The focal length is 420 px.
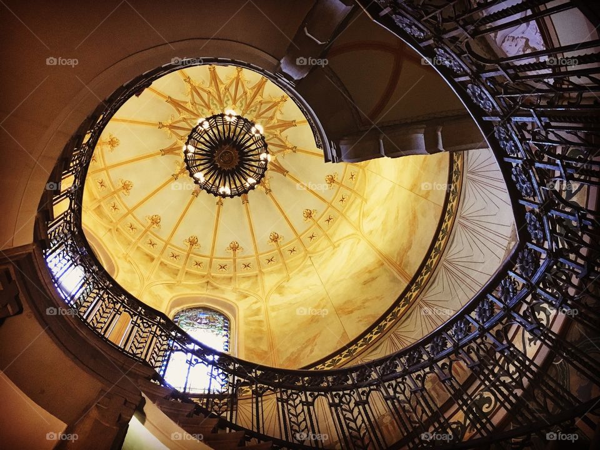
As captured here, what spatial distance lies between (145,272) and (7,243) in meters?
8.80

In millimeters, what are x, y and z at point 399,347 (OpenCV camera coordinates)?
(2427, 2990, 10133)

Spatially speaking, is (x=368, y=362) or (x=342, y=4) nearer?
(x=342, y=4)

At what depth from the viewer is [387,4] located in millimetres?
4148

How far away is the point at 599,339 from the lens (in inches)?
178

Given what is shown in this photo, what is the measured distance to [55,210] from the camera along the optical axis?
10.3m

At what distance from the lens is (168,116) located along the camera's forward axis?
14633 mm

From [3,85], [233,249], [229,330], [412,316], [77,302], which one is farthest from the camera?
[233,249]

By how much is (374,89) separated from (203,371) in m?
7.64

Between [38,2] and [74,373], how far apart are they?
4.15 m

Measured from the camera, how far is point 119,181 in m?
14.3

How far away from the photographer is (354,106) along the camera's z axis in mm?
7293

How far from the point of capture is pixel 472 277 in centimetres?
962

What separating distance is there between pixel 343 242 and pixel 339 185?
2164 mm

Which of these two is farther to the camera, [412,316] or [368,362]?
[412,316]

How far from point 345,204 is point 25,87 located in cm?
1109

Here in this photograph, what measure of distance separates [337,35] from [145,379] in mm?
5299

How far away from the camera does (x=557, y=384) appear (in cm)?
378

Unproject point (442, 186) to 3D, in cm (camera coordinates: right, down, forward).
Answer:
(374, -101, 1090)

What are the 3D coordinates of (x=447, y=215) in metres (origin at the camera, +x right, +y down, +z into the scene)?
(3.81, -0.25, 10.72)

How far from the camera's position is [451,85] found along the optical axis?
4.30 m

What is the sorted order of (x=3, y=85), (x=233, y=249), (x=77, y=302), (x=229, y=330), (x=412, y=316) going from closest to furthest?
(x=3, y=85) < (x=77, y=302) < (x=412, y=316) < (x=229, y=330) < (x=233, y=249)

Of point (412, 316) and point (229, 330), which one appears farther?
point (229, 330)
